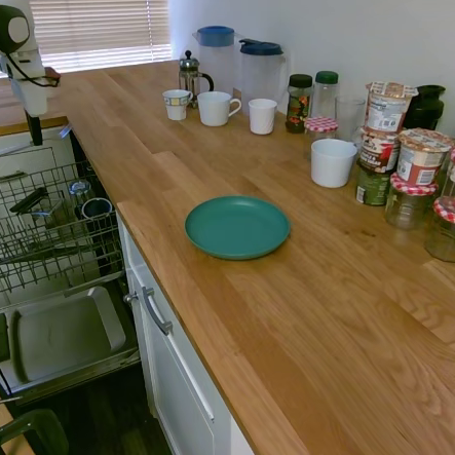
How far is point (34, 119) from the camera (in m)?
0.931
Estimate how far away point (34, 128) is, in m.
0.945
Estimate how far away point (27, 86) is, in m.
0.824
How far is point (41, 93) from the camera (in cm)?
84.2
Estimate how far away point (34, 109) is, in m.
0.845
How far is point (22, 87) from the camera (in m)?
0.820
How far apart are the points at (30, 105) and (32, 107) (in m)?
0.006
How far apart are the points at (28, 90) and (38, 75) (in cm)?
3.9
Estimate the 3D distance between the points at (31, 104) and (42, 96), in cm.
2.9
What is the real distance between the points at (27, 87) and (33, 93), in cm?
1.6
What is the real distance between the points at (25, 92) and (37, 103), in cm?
3.0
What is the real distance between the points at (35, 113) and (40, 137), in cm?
12.5
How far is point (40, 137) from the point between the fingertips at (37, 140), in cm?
1.7
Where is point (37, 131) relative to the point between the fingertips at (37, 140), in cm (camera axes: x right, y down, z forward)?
1.1, -1.6, -2.3
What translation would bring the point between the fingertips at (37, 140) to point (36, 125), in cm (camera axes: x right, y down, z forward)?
1.4, -2.8, -3.4
